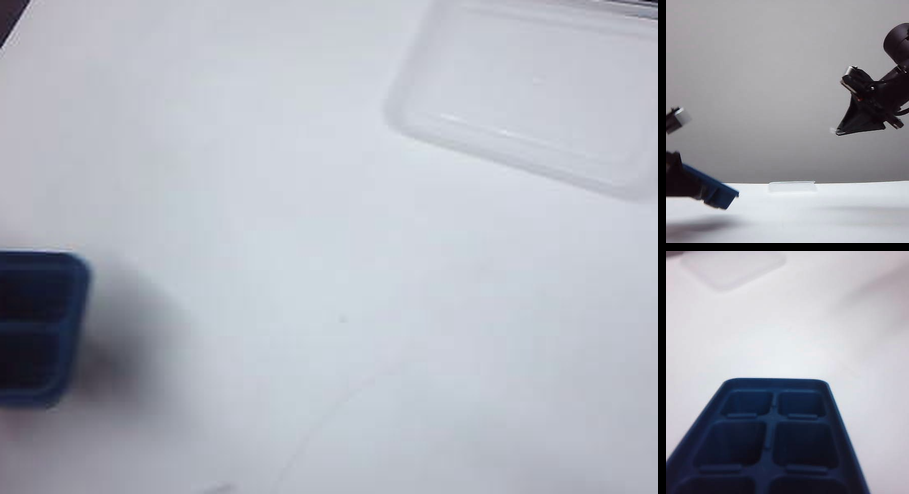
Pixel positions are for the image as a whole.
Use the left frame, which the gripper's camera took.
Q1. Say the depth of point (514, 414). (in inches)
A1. 9.7 inches.

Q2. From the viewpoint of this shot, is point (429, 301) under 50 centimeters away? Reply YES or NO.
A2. YES.

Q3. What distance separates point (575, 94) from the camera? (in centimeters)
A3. 26.9 centimeters.

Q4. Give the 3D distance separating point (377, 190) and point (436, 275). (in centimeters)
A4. 4.7 centimeters.

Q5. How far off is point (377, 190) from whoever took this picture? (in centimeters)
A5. 30.2 centimeters.

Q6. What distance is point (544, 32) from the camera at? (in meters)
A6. 0.283 meters.

